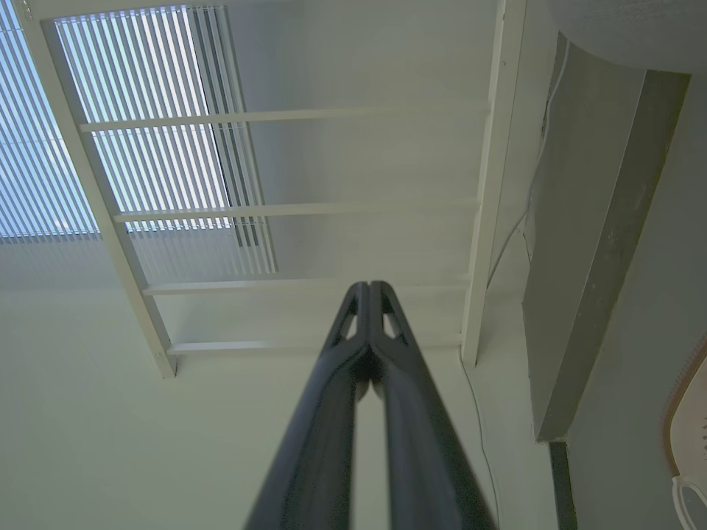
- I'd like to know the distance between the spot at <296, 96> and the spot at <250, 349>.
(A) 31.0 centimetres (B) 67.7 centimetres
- (B) 67.7 centimetres
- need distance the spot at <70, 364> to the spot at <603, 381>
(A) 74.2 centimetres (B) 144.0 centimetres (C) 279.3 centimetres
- (B) 144.0 centimetres
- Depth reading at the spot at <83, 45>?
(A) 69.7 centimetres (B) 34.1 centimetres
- (A) 69.7 centimetres
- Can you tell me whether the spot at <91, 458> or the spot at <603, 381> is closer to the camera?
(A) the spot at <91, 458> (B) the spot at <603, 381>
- (B) the spot at <603, 381>
